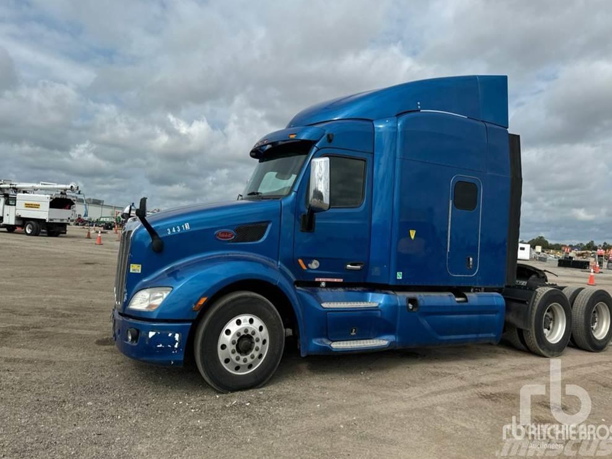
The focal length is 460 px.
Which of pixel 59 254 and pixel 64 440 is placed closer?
pixel 64 440

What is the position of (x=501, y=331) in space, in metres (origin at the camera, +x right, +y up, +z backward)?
(2.79, -1.46, -6.61)

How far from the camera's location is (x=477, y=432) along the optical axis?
4.12 meters

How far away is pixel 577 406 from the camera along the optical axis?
16.2 ft

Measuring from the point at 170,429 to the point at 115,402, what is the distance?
2.76 ft

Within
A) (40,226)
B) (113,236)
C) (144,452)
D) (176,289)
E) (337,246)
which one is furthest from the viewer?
(113,236)

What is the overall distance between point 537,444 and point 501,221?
351 cm

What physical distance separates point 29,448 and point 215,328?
178 cm

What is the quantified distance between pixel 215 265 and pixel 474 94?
4.45m

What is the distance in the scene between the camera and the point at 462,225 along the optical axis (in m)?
6.37

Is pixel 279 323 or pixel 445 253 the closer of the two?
pixel 279 323

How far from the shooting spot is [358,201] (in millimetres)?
5723

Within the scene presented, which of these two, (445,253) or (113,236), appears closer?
(445,253)

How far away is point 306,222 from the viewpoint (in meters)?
5.32

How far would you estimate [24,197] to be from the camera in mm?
32606

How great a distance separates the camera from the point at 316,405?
455cm

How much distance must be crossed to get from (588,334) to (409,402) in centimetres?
439

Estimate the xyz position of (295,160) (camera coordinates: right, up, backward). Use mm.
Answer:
(-131, 831, -5598)

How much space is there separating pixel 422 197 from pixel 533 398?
8.66 ft

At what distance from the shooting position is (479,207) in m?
6.52

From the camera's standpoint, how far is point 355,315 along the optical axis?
5.43m

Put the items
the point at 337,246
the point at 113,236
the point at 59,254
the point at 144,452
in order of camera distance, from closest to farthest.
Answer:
the point at 144,452 < the point at 337,246 < the point at 59,254 < the point at 113,236

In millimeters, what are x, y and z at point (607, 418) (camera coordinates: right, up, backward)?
(3039, -1905, -4677)
